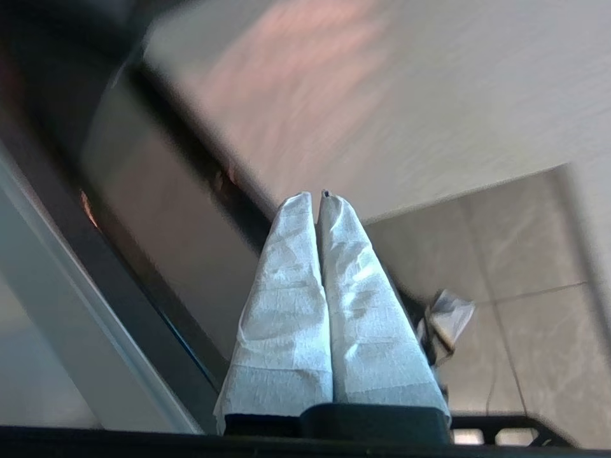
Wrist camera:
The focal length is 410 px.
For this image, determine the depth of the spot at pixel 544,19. Approx. 13.7 inches.
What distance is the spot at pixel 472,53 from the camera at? Approx. 14.2 inches.
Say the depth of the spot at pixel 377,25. Approx. 14.8 inches.
